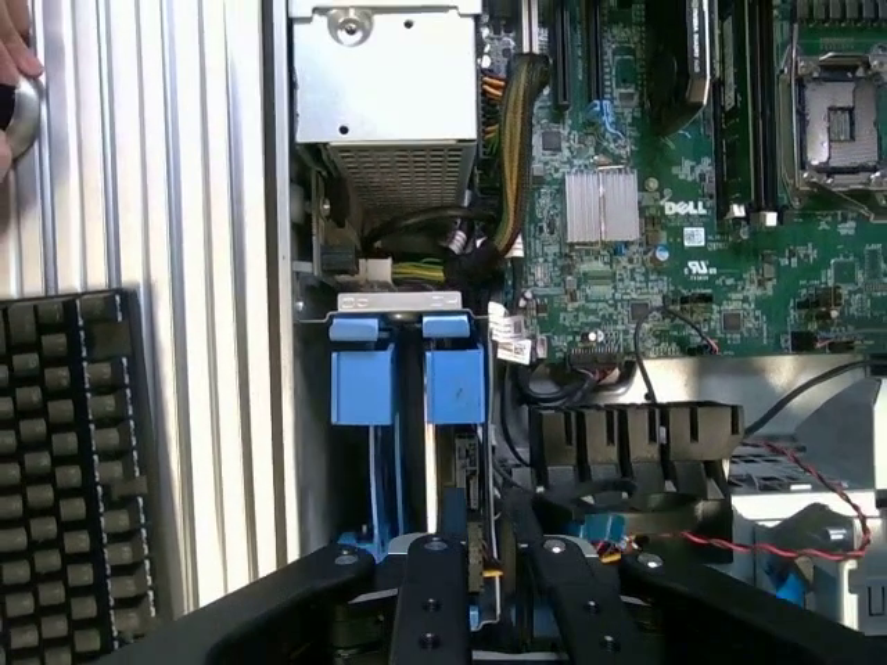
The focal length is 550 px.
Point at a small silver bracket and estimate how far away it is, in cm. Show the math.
Position in the image: (398, 301)
Endpoints: (337, 302), (462, 302)
Size in the image = 462 − 337 = 125 px
Real size ≈ 4.5 cm
Depth = focal length × real size / size in the image = 550 × 4.5 / 125 = 19.8 cm
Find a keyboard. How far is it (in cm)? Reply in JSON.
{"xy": [71, 457], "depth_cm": 32.1}
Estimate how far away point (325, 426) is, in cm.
22.7
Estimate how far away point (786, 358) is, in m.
0.35
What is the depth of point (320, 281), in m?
0.22
